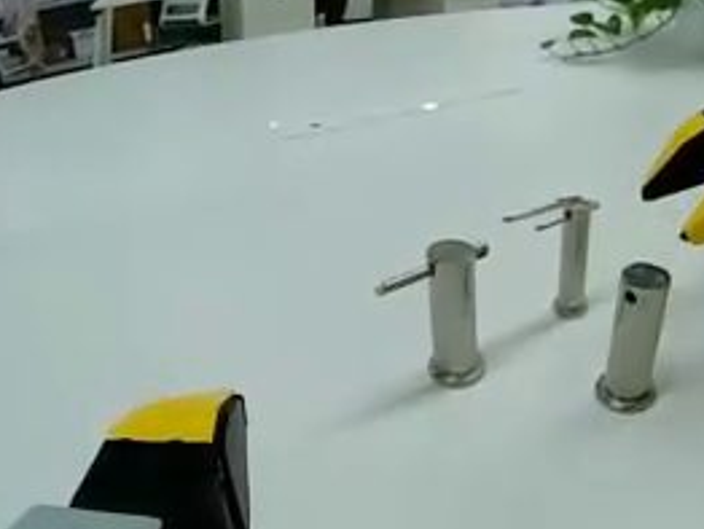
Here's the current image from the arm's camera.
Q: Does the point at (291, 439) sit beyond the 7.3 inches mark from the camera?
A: Yes.
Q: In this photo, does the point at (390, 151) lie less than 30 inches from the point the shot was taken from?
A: Yes.
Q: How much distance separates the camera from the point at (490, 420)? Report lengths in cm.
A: The camera sees the point at (490, 420) at a depth of 22.9 centimeters.
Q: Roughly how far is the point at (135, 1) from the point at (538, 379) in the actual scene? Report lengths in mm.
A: The actual distance between the point at (135, 1) and the point at (538, 379) is close to 3416 millimeters.
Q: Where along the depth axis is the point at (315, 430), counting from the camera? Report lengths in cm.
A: From the viewpoint of this photo, the point at (315, 430) is 23.7 centimeters away.
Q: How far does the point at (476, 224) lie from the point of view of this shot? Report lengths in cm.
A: In this image, the depth of the point at (476, 224) is roughly 37.0 centimeters.
